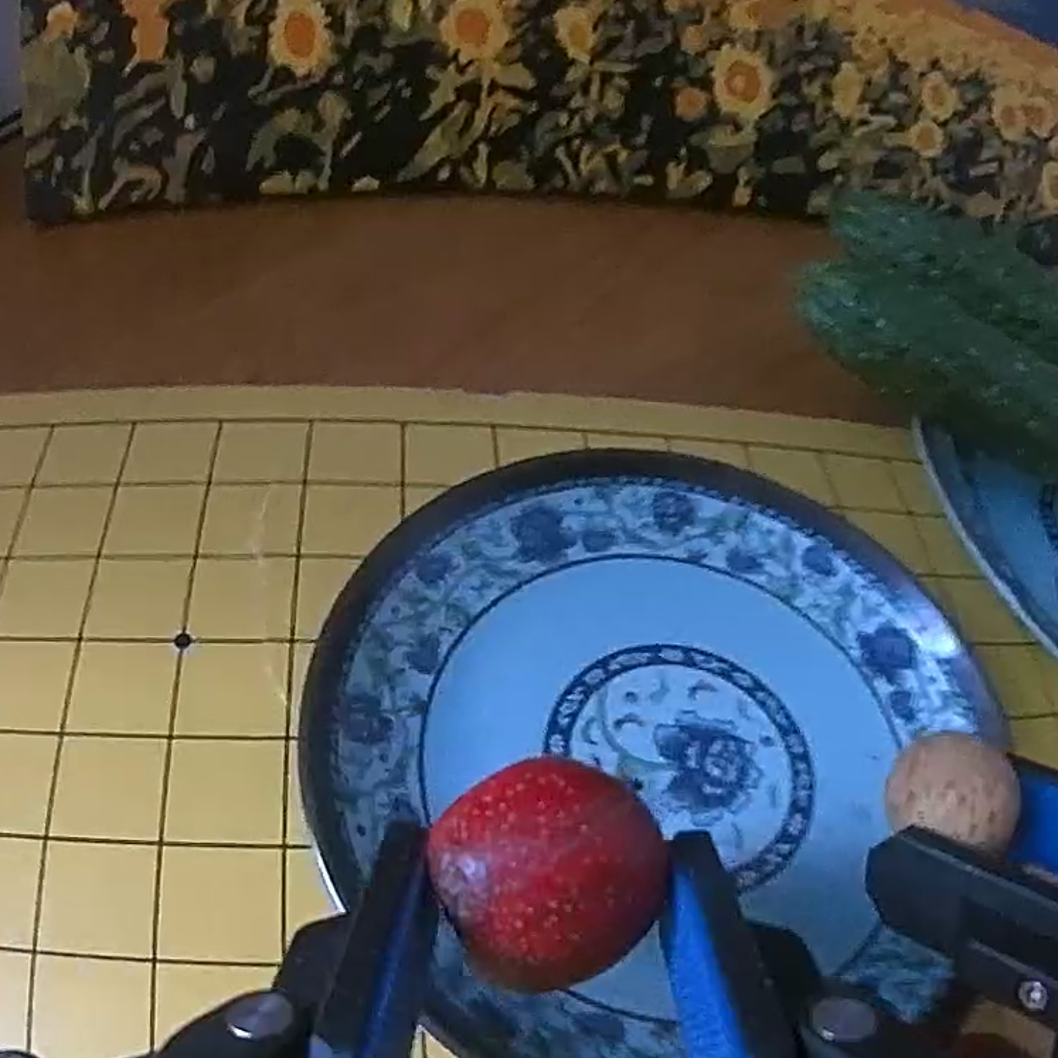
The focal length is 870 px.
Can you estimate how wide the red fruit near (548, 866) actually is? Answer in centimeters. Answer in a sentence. The span of the red fruit near (548, 866) from edge to edge is 3 cm.
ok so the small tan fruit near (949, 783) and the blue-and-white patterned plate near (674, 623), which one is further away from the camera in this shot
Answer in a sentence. Comparing how far the small tan fruit near (949, 783) and the blue-and-white patterned plate near (674, 623) are from the camera, the farther is the blue-and-white patterned plate.
